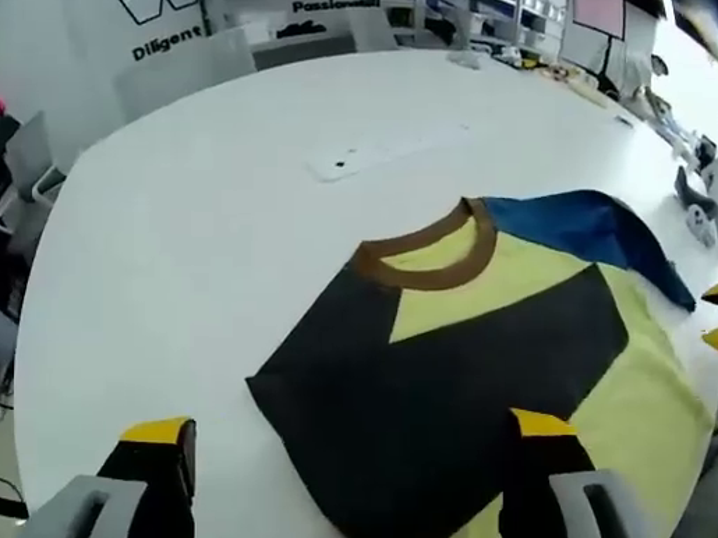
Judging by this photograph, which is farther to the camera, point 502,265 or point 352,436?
point 502,265

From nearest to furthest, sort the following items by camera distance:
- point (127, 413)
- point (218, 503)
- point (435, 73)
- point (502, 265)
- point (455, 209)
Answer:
point (218, 503)
point (127, 413)
point (502, 265)
point (455, 209)
point (435, 73)

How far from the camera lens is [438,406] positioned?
0.162 m

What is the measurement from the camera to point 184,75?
0.646m

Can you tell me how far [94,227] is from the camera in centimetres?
28.0

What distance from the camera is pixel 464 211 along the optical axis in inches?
10.74

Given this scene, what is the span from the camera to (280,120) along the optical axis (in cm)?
41.2

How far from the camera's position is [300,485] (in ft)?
0.447

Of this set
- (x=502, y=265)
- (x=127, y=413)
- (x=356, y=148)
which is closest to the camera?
(x=127, y=413)

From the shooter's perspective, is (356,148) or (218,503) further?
(356,148)

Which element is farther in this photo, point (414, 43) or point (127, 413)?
point (414, 43)

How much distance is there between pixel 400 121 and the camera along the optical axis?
1.314 feet

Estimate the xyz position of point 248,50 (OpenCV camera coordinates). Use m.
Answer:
(-0.335, -0.722, 0.722)

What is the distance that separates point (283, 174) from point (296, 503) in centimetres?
30.9

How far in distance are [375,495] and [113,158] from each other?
0.677 metres

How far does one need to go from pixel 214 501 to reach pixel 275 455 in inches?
2.13

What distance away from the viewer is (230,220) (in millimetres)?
269

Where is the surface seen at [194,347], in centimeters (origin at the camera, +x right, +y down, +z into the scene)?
(-12.0, 5.7, 18.8)

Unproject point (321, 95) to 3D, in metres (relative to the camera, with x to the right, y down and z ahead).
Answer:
(-0.063, -0.324, 0.480)

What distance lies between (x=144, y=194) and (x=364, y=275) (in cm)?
32.1

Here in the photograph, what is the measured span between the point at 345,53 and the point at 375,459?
2.181 metres

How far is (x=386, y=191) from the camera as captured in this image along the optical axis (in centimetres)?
29.2

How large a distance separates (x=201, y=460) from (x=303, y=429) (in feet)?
0.244
